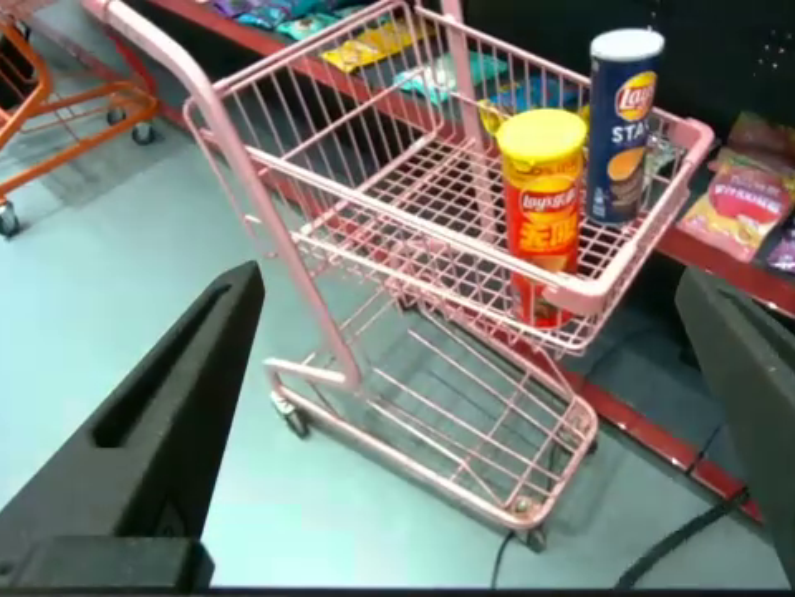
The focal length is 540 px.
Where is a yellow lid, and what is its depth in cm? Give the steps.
Pixel: (542, 133)
Endpoints: (496, 136), (585, 136)
Size in pixels = 585 - 496 = 89 px
Physical size ≈ 6.9 cm
Distance = focal length · physical size / size in pixels = 540 · 6.9 / 89 = 41.9 cm
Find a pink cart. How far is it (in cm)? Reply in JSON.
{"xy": [398, 403], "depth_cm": 117.6}
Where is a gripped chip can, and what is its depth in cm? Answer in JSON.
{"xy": [626, 48], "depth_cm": 51.4}
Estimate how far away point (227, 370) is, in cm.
10.7
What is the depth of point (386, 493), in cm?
106.9
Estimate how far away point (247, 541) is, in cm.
103.1
